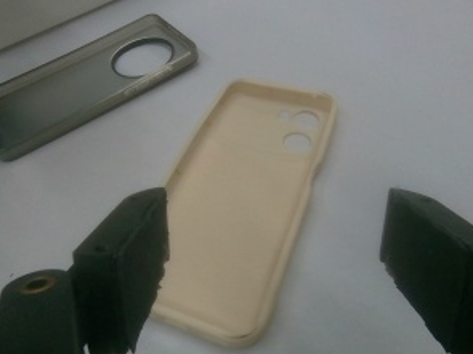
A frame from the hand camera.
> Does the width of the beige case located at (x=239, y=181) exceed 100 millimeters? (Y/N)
N.
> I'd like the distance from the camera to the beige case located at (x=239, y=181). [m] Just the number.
0.210
